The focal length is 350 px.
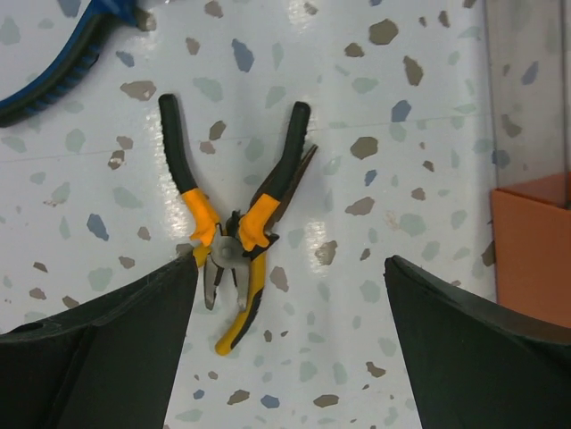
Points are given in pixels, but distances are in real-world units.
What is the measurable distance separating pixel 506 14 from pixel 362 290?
0.206m

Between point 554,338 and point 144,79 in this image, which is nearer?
point 554,338

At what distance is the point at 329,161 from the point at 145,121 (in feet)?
0.395

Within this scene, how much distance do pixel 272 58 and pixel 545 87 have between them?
15.5 centimetres

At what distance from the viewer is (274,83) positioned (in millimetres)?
220

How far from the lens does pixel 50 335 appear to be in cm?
6.4

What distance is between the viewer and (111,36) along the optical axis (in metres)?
0.206

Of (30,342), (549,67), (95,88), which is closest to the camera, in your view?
(30,342)

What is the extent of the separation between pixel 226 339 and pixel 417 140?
0.191m

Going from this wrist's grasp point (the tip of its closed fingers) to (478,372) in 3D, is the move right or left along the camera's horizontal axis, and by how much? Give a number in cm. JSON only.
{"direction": "right", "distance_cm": 4.2}

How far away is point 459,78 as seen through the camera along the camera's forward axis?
0.229m

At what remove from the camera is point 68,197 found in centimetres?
22.7

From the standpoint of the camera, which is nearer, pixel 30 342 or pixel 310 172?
pixel 30 342

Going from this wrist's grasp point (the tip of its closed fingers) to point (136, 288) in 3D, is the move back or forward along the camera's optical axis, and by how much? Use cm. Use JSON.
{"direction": "back", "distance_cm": 4.6}

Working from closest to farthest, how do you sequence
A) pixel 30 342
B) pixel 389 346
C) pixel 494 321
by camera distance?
pixel 30 342, pixel 494 321, pixel 389 346

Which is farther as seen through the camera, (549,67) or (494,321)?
(549,67)

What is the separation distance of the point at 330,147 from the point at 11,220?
0.708ft

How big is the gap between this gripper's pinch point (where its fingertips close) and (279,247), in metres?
0.100

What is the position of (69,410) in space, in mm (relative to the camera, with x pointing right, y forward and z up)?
(-43, 67, -37)

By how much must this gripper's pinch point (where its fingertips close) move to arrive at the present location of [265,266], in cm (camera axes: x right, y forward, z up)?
(-1.7, 9.4, -1.4)

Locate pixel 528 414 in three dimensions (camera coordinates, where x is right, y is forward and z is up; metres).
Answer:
(0.043, 0.063, -0.035)

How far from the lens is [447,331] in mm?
90

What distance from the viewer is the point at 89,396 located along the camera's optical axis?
0.072 metres

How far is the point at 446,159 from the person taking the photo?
24.3 centimetres

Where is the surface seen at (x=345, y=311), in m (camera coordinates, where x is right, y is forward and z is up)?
(0.040, 0.266, -0.069)

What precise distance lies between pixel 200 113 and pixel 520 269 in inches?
9.39

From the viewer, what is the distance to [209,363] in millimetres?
268
